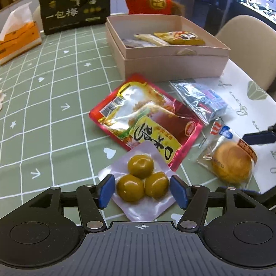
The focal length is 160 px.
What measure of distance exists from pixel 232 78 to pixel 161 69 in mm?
167

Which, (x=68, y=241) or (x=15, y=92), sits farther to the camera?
(x=15, y=92)

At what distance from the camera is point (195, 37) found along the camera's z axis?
10.81 inches

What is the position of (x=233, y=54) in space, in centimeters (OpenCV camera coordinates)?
(49.4, -44.1, 63.8)

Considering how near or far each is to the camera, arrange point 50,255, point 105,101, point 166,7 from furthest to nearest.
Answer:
point 166,7
point 105,101
point 50,255

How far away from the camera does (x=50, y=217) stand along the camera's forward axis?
0.060m

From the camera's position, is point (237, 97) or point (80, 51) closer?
point (237, 97)

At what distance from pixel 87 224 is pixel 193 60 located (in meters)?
0.263

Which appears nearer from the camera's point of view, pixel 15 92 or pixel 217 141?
pixel 217 141

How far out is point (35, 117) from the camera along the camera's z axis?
0.212m

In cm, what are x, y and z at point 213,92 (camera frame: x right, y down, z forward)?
(12.2, -7.4, 22.9)

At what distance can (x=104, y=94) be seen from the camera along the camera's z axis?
235 mm

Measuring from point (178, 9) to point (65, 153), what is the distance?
1.634 feet

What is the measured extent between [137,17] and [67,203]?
1.292ft

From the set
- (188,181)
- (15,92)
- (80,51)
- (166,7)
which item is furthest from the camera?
(166,7)

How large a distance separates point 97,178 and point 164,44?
0.285 m

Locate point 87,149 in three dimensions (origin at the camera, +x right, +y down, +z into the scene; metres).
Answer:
(-0.063, 0.014, 0.188)

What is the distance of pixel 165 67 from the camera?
0.228 metres

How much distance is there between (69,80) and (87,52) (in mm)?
105

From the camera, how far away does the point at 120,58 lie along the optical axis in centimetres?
22.6

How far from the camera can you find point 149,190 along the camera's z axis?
0.152 meters

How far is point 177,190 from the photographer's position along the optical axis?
0.116 metres

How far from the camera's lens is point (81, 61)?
28.8cm
